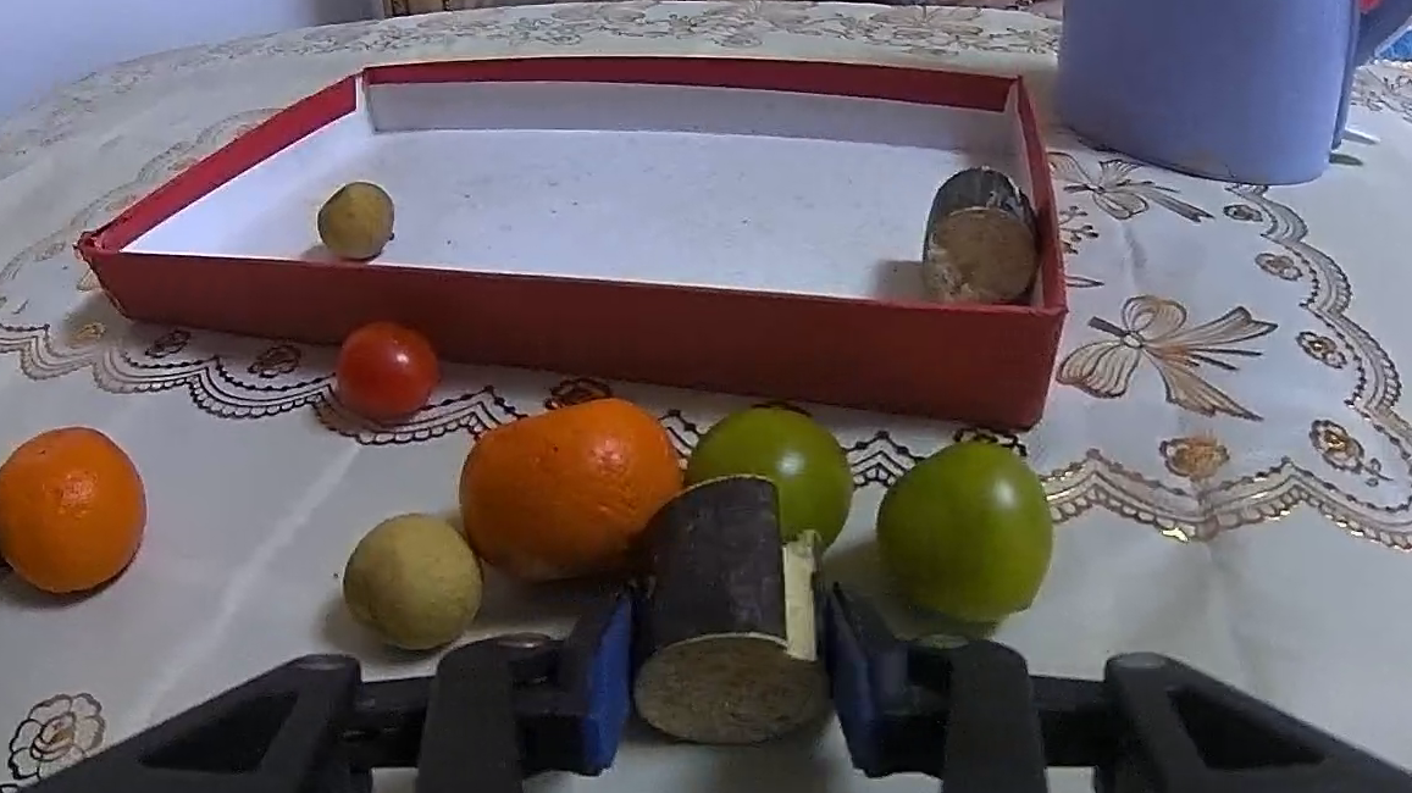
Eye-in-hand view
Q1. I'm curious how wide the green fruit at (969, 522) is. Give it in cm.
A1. 3.3 cm

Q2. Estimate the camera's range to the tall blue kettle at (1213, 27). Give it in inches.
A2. 13.3 in

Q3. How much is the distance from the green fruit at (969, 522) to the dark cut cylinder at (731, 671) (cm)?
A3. 5.9 cm

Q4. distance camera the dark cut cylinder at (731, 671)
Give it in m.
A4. 0.124 m

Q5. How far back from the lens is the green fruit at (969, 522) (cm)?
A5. 16.1 cm

